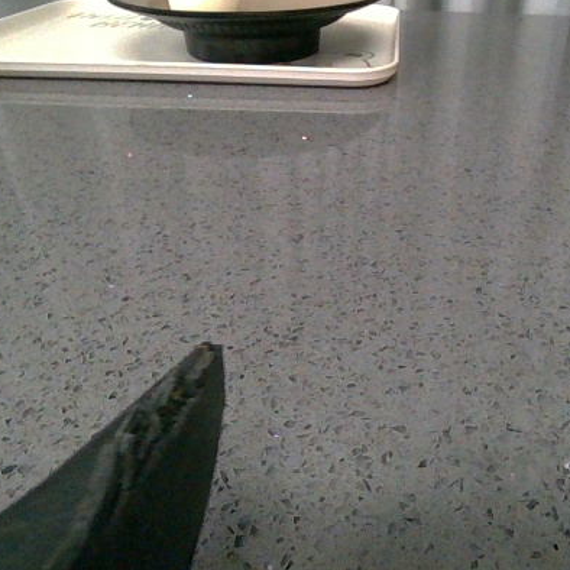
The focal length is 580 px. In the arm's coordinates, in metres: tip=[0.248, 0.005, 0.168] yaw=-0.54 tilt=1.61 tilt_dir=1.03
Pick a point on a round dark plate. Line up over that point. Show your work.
Round dark plate: at (235, 39)
Where the gripper would land: (391, 548)
Gap right in the image ~ -0.096 m
Gap up in the image ~ 0.375 m
Image right, in the arm's axes = (cos(yaw), sin(yaw)) = (cos(-0.54), sin(-0.54)) = (0.858, -0.514)
Image up, in the arm's axes = (-sin(yaw), cos(yaw)) = (0.514, 0.858)
Move = gap right * image right + gap up * image up = -0.096 * (0.858, -0.514) + 0.375 * (0.514, 0.858) = (0.110, 0.371) m
Target = tip + move = (0.248, 0.005) + (0.110, 0.371) = (0.358, 0.376) m
Distance to move = sqrt(0.110**2 + 0.371**2) = 0.387 m
Lined up to begin with (within 0.02 m)? 0.387 >= 0.02, so no
